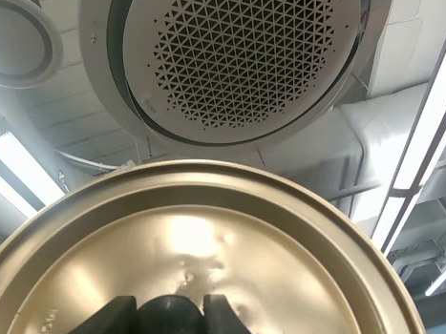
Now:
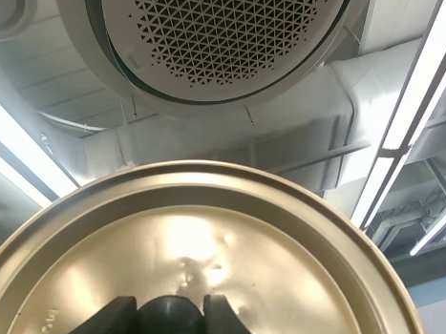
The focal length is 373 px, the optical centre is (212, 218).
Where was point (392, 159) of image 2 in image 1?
[403, 199]
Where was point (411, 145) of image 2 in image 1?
[422, 185]
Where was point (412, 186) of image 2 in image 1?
[425, 225]
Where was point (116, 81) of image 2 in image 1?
[132, 124]
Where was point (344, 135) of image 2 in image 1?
[354, 176]
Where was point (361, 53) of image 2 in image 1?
[369, 97]
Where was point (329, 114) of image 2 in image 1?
[339, 155]
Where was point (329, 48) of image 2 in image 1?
[338, 93]
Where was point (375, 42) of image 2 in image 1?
[383, 86]
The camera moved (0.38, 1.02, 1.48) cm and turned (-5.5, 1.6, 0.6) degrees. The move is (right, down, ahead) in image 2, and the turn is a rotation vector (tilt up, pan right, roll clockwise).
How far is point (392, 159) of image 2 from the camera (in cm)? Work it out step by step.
Same point in image 1: (403, 199)
Lens distortion: small
Without the rotation = (403, 199) rotated by (5.5, -1.6, -0.6) degrees = (391, 161)
Shift in y = 161 − 159 = 2 px, too small to triangulate
Depth ≈ 199.0 cm
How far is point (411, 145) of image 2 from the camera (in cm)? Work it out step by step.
Same point in image 1: (422, 185)
Lens distortion: small
Without the rotation = (422, 185) rotated by (5.5, -1.6, -0.6) degrees = (411, 147)
Shift in y = 147 − 145 = 2 px, too small to triangulate
Depth ≈ 193.3 cm
